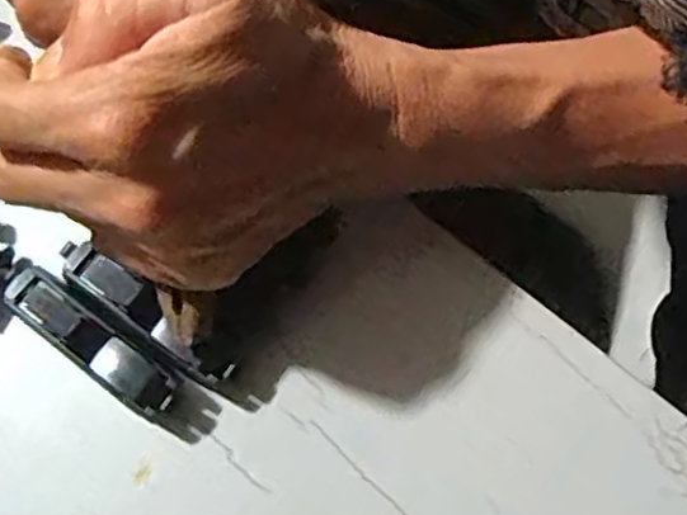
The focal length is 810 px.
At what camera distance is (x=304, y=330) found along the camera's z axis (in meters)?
0.27

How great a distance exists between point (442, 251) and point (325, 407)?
6.4 centimetres

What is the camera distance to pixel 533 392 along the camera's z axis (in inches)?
10.20

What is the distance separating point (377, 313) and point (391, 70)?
84 millimetres

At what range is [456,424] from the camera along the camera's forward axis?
25.7 centimetres

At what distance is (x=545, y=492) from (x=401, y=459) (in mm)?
44

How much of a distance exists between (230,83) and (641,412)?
162mm

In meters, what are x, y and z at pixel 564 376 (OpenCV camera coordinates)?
(0.071, 0.037, 0.260)

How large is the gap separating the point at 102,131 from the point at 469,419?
0.14 m

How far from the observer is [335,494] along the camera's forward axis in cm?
25.2

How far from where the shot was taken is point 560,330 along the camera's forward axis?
0.869 feet

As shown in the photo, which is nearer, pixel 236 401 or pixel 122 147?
pixel 122 147

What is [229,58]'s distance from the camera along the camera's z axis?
190mm

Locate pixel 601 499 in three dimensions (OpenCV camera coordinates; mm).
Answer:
(77, 72, 247)

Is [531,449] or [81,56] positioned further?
[531,449]

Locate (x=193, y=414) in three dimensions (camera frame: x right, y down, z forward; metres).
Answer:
(-0.047, 0.049, 0.261)

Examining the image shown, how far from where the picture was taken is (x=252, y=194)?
21.2cm

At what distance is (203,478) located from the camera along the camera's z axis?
0.844 feet

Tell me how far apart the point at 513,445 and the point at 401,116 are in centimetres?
10.8

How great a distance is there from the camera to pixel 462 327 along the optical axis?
266mm
